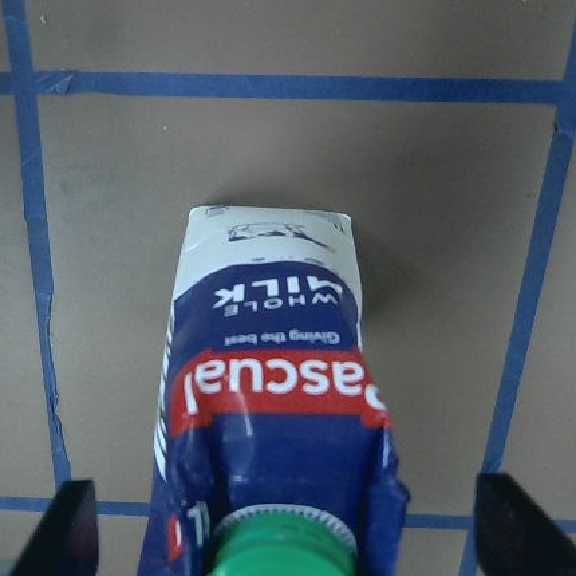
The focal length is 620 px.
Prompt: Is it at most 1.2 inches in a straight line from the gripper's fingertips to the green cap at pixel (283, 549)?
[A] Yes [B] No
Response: [B] No

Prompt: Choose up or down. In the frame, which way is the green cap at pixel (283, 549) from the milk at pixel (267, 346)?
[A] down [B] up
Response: [A] down

